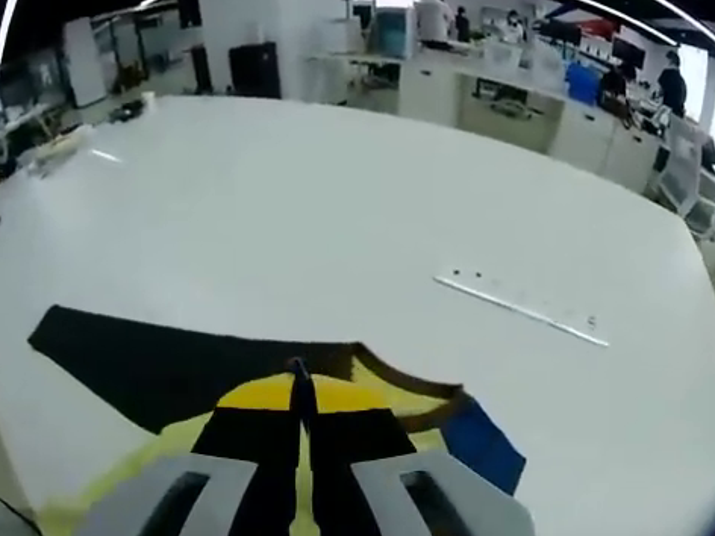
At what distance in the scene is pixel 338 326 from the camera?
37.1 cm

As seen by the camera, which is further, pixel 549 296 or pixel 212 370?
pixel 549 296

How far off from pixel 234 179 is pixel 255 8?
8.024ft

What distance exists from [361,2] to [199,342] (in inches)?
229.60

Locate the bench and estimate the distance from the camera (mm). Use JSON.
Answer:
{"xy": [324, 205], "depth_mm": 547}

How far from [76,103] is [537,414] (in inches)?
251.84

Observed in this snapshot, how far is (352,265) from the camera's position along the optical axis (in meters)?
0.442

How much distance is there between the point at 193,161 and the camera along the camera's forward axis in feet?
2.248

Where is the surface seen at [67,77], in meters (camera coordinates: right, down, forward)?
(-4.680, -3.090, 2.916)

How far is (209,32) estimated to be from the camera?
2.238 m

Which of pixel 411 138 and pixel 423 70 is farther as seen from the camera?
pixel 423 70

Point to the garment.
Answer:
(59, 523)

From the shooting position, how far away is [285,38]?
2.090 metres

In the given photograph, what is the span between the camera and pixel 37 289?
1.158ft

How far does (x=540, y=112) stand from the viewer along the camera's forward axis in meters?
3.509

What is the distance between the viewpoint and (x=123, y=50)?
347.2 cm

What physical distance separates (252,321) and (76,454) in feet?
0.921

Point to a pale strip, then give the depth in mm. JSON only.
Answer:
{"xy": [520, 309], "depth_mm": 390}

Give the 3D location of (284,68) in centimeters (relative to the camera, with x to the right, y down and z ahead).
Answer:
(-57.0, -167.9, 228.2)

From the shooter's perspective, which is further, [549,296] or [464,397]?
[549,296]
